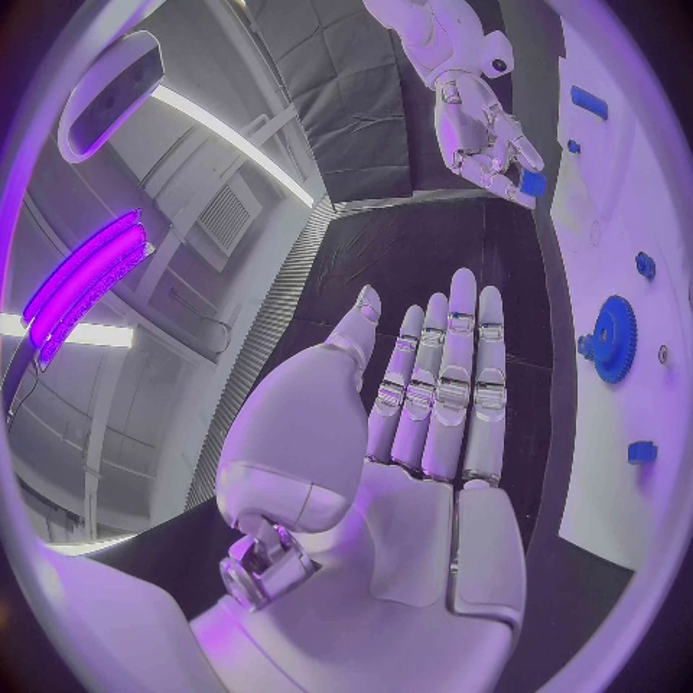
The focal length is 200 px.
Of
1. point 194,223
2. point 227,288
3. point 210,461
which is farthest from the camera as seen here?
point 227,288

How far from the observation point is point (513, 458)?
1.628 feet

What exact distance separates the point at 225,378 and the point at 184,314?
0.772m

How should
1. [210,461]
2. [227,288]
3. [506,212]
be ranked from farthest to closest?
1. [227,288]
2. [210,461]
3. [506,212]

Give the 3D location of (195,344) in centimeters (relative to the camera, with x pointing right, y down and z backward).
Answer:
(-151.3, -2.8, -156.2)

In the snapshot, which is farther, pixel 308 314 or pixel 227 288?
pixel 227 288

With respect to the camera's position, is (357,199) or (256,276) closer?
(357,199)

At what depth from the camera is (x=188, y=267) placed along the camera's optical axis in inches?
57.42

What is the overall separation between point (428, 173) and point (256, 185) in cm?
183.0

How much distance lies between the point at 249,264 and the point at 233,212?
19.42 inches

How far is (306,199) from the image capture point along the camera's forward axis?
1.765 metres

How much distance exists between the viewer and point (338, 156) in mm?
1076

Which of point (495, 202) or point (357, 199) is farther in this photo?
point (357, 199)

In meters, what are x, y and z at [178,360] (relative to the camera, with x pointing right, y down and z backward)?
(-1.608, 0.093, -1.409)

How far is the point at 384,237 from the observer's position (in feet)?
3.568

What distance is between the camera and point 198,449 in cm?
123.1

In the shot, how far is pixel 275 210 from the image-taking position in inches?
80.46

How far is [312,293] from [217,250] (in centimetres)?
131.0

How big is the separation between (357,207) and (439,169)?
2.095 feet

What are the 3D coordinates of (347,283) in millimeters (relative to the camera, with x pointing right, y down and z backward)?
(-15, -298, -1099)

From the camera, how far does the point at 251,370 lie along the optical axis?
128.5cm

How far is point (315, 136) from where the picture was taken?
40.19 inches

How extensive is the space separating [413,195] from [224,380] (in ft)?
6.043
